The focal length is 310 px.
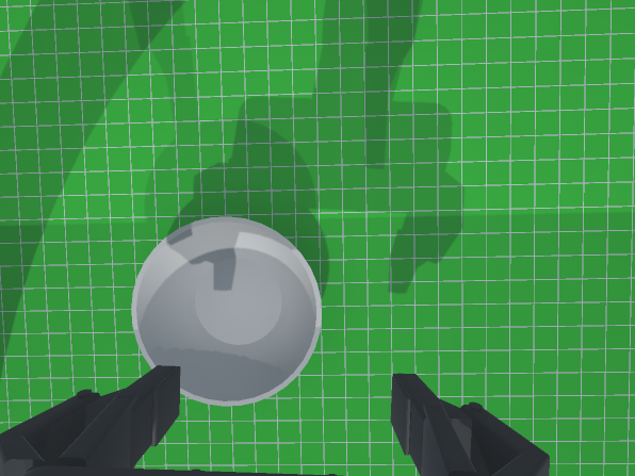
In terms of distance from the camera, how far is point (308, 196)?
0.209 meters

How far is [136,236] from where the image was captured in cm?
21.0

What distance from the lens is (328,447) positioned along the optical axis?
8.38 inches

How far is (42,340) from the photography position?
0.211 metres

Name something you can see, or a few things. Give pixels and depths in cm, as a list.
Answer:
- bowl (227,310): 20.7 cm

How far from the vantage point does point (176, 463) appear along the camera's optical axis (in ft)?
0.699

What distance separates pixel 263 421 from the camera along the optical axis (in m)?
0.212

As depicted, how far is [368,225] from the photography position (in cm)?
21.0

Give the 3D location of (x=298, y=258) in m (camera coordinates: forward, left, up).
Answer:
(0.178, 0.011, -0.012)

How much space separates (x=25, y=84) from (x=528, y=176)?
1.127ft

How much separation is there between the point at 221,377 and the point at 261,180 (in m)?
0.130

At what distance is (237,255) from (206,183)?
0.174 ft

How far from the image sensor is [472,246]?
0.690ft

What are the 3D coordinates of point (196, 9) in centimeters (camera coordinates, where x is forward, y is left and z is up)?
(20.7, 8.0, 15.2)

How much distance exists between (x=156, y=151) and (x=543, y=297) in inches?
10.97
